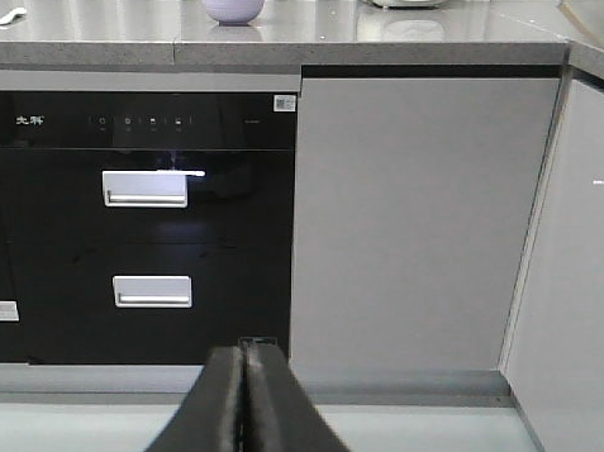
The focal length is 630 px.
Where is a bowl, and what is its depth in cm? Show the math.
Position in the image: (226, 5)
Opposite edges: (204, 6), (261, 6)
Span in pixels = 261 - 204 = 57 px
Physical span ≈ 11.3 cm
Distance from the camera = focal length · physical span / span in pixels = 630 · 11.3 / 57 = 124.9 cm
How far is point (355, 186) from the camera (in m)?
1.22
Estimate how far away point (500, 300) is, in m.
1.33
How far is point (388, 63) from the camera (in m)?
1.11
